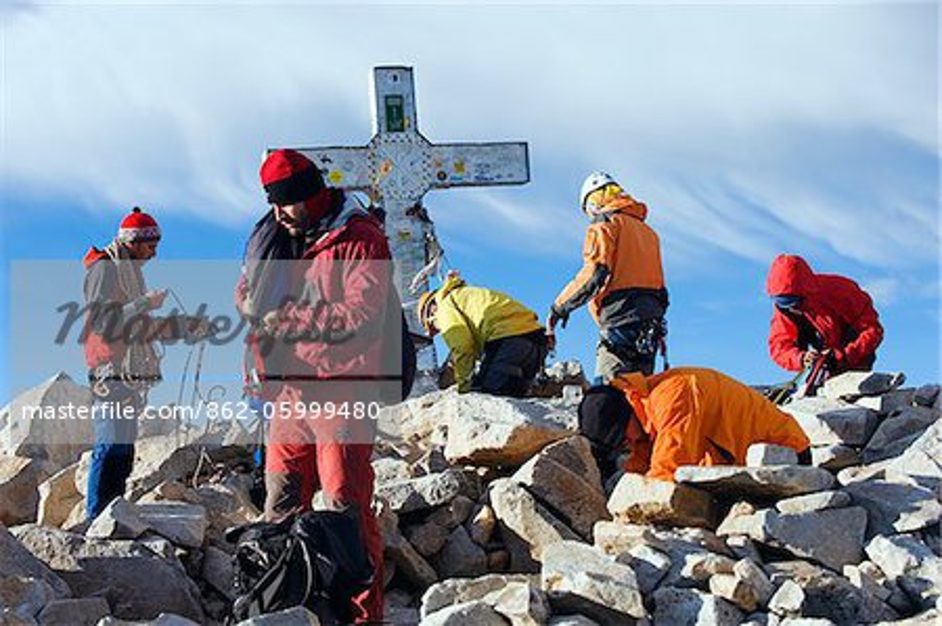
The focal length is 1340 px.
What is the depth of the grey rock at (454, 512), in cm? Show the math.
Opposite edges: (435, 524), (474, 501)
Physical size ≈ 25.3 cm
Size in the image = √((474 − 435)² + (524 − 501)²) = 45 px
Depth = focal length × physical size / size in the image = 1340 × 25.3 / 45 = 753.4 cm
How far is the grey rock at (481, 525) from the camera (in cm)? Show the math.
Opposite edges: (483, 504), (483, 547)
Physical size ≈ 23.9 cm
Size in the image = 547 − 504 = 43 px
Depth = focal length × physical size / size in the image = 1340 × 23.9 / 43 = 744.8 cm
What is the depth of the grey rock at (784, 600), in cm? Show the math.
Opposite edges: (770, 599), (805, 599)
Physical size ≈ 15.1 cm
Size in the image = 805 − 770 = 35 px
Depth = focal length × physical size / size in the image = 1340 × 15.1 / 35 = 578.1 cm
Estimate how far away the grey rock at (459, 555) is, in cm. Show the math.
Opposite edges: (436, 558), (487, 558)
Physical size ≈ 28.4 cm
Size in the image = 487 − 436 = 51 px
Depth = focal length × physical size / size in the image = 1340 × 28.4 / 51 = 746.2 cm
